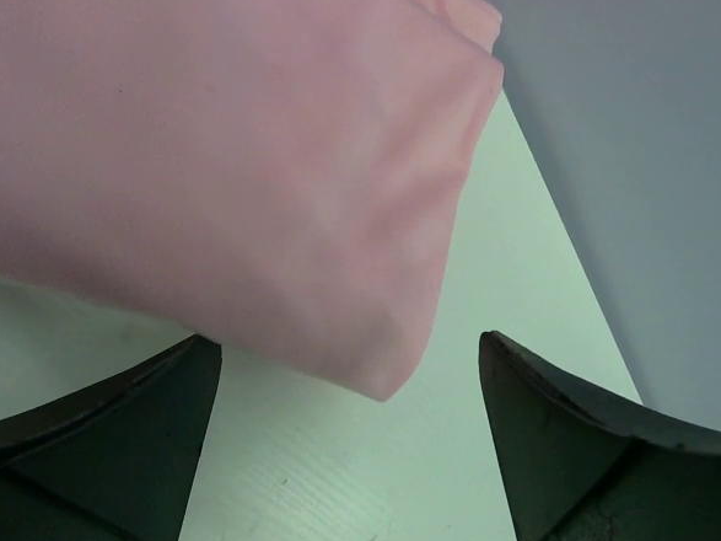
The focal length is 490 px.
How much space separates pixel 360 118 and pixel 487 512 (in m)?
0.25

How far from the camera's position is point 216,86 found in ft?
0.62

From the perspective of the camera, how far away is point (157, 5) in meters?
0.17

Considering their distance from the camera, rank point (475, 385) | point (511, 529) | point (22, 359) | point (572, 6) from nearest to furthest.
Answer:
point (22, 359)
point (572, 6)
point (475, 385)
point (511, 529)

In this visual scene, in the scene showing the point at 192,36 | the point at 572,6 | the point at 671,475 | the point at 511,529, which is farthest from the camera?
the point at 511,529

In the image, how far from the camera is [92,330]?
0.16 metres

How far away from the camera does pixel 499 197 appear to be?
30.1 centimetres

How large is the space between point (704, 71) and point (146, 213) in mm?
256

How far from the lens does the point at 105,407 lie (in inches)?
3.43

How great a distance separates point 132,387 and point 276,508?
13.7cm

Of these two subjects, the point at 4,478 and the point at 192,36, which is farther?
the point at 192,36

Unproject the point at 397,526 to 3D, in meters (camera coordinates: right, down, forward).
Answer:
(0.020, 0.137, 0.253)

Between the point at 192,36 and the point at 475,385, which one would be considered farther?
the point at 475,385

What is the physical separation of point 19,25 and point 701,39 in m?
0.27

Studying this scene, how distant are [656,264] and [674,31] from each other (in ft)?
0.52

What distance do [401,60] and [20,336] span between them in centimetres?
19.8

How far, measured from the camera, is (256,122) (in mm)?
198

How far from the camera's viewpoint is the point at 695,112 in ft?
0.80

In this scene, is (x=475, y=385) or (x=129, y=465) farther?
(x=475, y=385)

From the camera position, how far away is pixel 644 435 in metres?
0.07

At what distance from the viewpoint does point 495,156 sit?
298 millimetres

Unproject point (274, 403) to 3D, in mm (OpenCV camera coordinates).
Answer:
(-37, 57, 206)

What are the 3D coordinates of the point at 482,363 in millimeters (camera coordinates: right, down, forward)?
(37, 28, 146)
